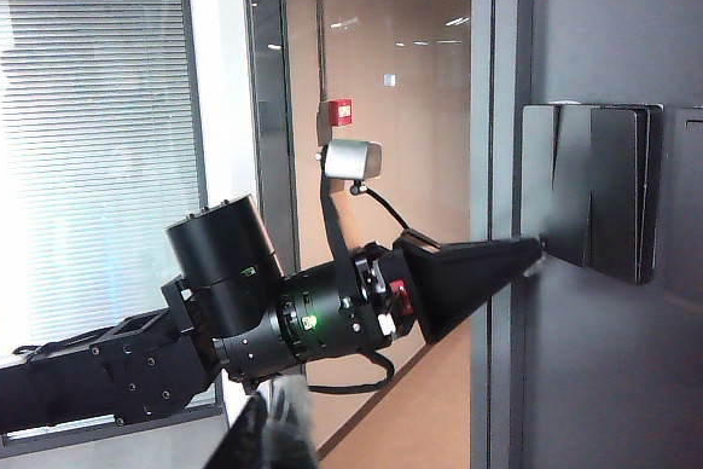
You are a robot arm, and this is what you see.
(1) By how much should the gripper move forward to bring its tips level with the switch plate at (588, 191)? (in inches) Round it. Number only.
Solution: 7
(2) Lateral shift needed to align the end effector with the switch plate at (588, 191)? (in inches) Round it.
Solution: right 6
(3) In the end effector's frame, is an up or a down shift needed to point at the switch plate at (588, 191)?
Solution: down
